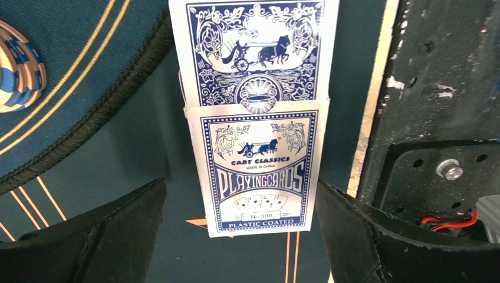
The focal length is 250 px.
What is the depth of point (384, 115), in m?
0.143
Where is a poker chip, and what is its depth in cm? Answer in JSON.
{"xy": [23, 73], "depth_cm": 10.2}
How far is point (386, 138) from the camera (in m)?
0.152
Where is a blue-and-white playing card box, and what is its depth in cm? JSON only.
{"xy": [254, 45], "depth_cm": 10.2}
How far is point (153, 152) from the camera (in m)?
0.144
